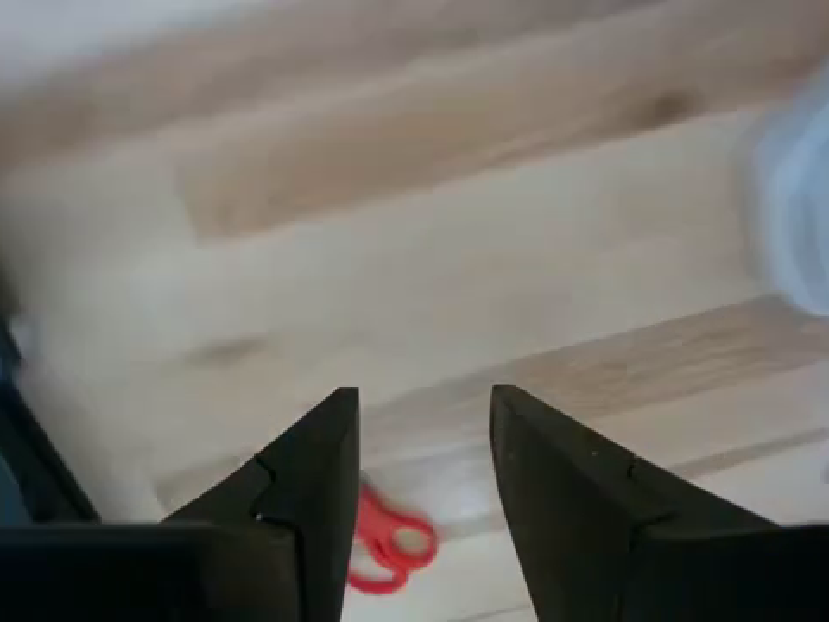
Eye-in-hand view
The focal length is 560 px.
To center the red-handled scissors at pixel (380, 520) on the tool axis, the gripper moves 11 millimeters left and 145 millimeters down.
